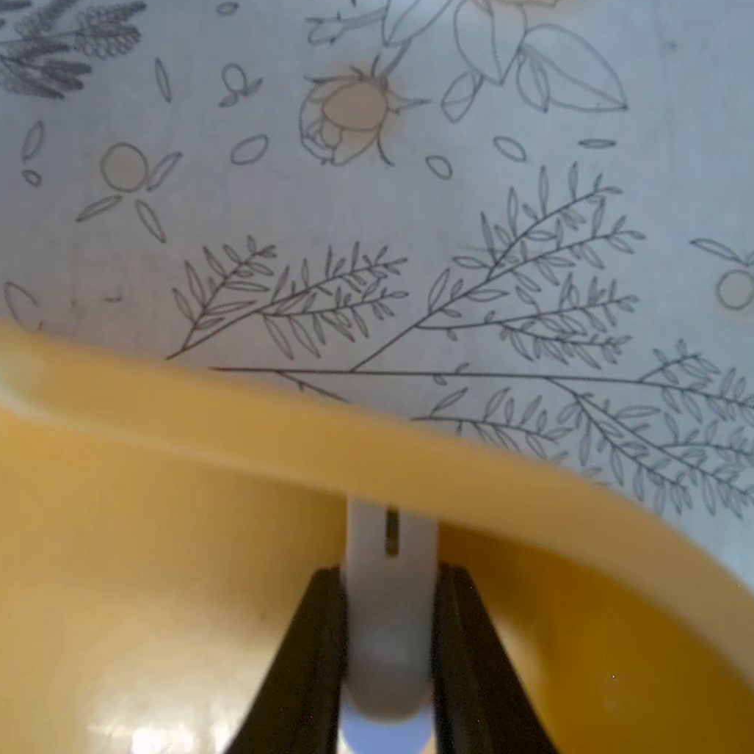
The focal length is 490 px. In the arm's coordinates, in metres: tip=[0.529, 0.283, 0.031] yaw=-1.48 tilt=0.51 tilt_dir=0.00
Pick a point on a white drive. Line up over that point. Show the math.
White drive: pixel (389, 537)
Going straight down, the gripper lands at: (391, 595)
Error right in the picture ≈ -0.001 m
Error up in the picture ≈ 0.014 m
Picture right, in the arm's axes = (cos(yaw), sin(yaw)) = (cos(-1.48), sin(-1.48)) = (0.091, -0.996)
Picture up, in the arm's axes = (-sin(yaw), cos(yaw)) = (0.996, 0.091)
Move = error right * picture right + error up * picture up = -0.001 * (0.091, -0.996) + 0.014 * (0.996, 0.091) = (0.014, 0.002) m
New position = tip + move = (0.529, 0.283) + (0.014, 0.002) = (0.543, 0.285) m
Distance to move = sqrt(0.014^2 + 0.002^2) = 0.014 m
Lined up before the move (within 0.02 m)? 0.014 < 0.02, so yes
